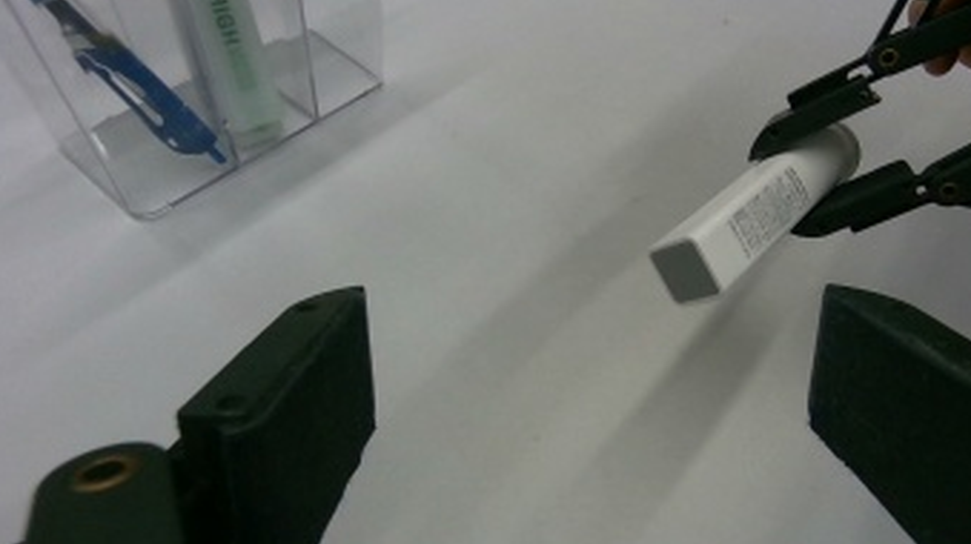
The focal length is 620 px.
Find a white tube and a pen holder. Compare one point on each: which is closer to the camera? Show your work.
White tube: at (706, 253), depth ≈ 16.4 cm
Pen holder: at (193, 41), depth ≈ 20.4 cm
Comparison: 16.4 < 20.4
Closer to the camera: white tube
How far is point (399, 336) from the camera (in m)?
0.228
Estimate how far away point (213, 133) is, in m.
0.234
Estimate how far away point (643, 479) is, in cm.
21.3
